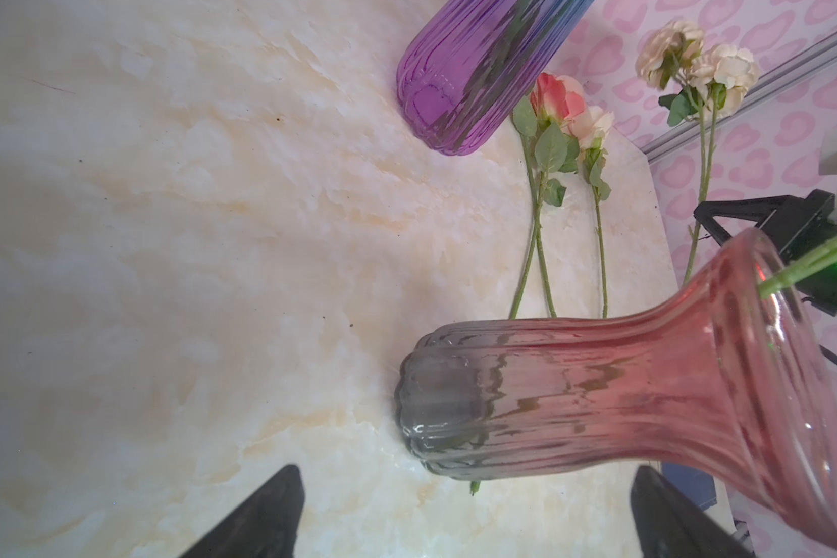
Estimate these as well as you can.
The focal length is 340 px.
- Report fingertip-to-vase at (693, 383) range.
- 3.2 inches
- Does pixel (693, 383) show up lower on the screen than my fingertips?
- no
